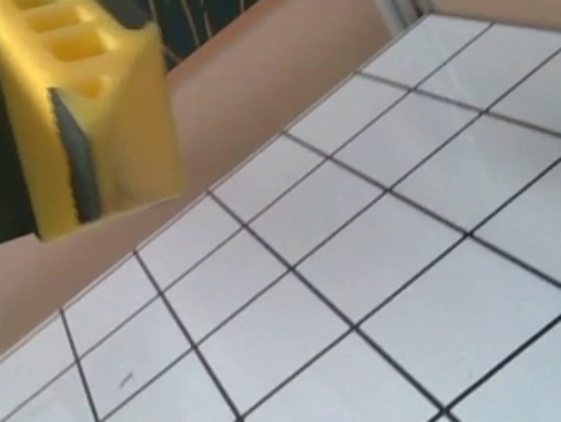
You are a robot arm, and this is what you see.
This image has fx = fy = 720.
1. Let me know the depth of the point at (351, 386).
464 mm.
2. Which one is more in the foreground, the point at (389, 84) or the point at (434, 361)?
The point at (434, 361).
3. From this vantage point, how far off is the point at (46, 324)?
728 mm.
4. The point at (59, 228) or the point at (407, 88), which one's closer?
The point at (59, 228).
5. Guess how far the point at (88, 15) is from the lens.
132 mm.
